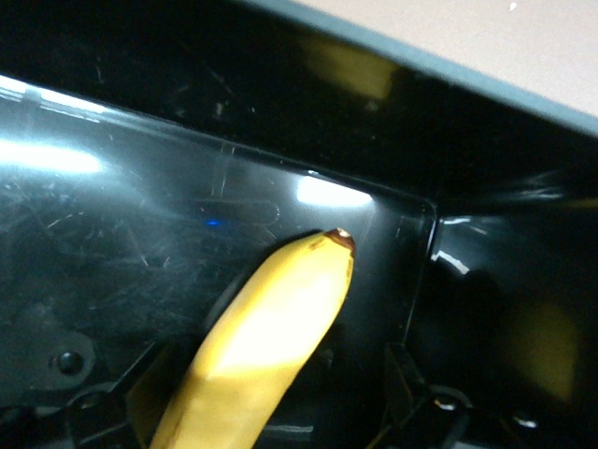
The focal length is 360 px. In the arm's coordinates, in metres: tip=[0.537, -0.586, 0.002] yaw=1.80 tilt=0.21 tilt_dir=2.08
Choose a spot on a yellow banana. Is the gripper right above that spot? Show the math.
Yellow banana: pixel (270, 346)
Where the gripper would land: (279, 365)
Gap right in the image ≈ -0.007 m
Gap up in the image ≈ 0.021 m
Image right, in the arm's axes = (cos(yaw), sin(yaw)) = (cos(1.80), sin(1.80)) = (-0.227, 0.974)
Image up, in the arm's axes = (-sin(yaw), cos(yaw)) = (-0.974, -0.227)
Move = gap right × image right + gap up × image up = -0.007 × (-0.227, 0.974) + 0.021 × (-0.974, -0.227) = (-0.019, -0.012) m
Goal = tip + move = (0.537, -0.586) + (-0.019, -0.012) = (0.518, -0.598) m
Distance to move = √((-0.019)² + (-0.012)²) = 0.022 m
Lined up (within 0.02 m)? 0.022 ≥ 0.02, so no
